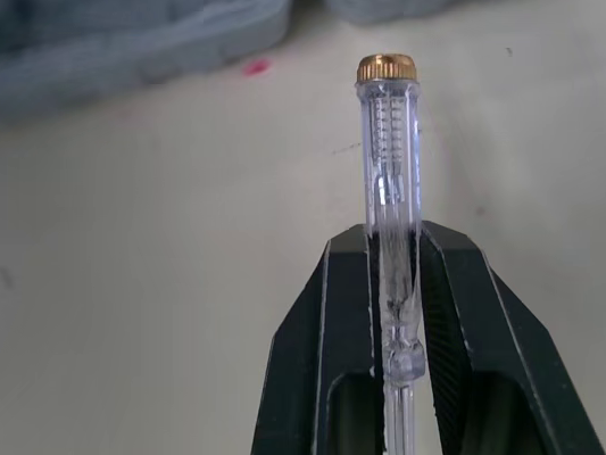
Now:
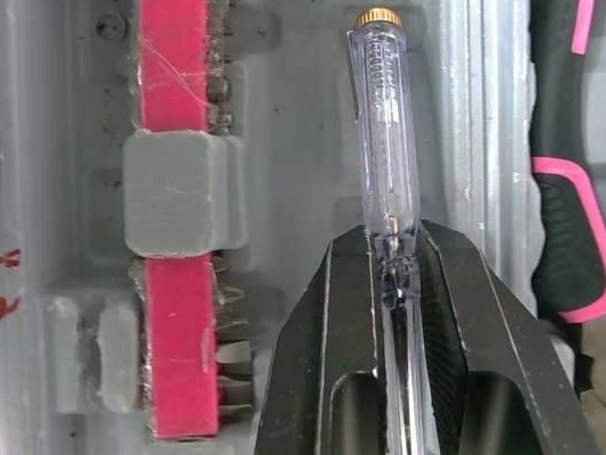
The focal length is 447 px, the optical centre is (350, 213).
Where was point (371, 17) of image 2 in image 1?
moved
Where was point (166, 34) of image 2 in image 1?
out of view
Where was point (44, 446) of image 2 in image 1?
out of view
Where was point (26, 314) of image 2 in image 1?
out of view
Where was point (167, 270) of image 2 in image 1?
out of view
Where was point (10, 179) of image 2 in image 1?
out of view
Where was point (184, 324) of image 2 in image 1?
out of view
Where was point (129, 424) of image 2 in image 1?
out of view
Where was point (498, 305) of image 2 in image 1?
on the gripper
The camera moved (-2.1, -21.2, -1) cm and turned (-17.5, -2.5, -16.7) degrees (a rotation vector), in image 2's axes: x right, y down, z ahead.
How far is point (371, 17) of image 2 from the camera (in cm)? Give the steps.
Same point in image 1: it moved, so can't triangulate
Depth ≈ 10.1 cm
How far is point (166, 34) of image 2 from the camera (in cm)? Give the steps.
Same point in image 1: out of view, so can't triangulate
Depth ≈ 10.2 cm
